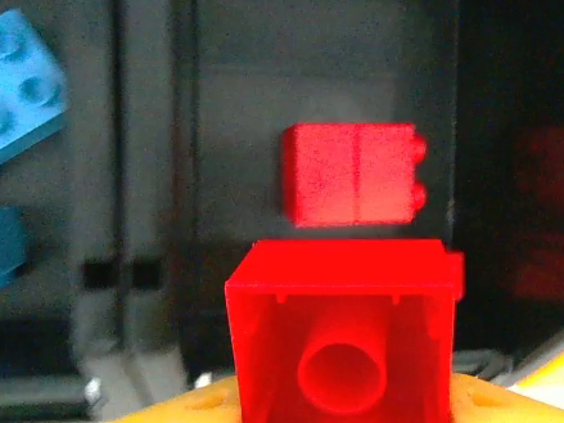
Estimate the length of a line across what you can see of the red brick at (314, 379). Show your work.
Actual size ≈ 3.0 cm
Opposite edges: (238, 379), (449, 379)
Apparent size = 449 - 238 = 211 px
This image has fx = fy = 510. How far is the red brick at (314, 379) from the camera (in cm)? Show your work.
Depth = focal length * actual size / apparent size = 510 * 3.0 / 211 = 7.3 cm
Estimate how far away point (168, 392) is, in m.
0.130
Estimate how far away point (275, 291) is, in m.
0.069
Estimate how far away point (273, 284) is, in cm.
6.9
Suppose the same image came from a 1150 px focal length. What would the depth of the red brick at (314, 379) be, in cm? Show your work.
Depth = focal length * actual size / apparent size = 1150 * 3.0 / 211 = 16.4 cm
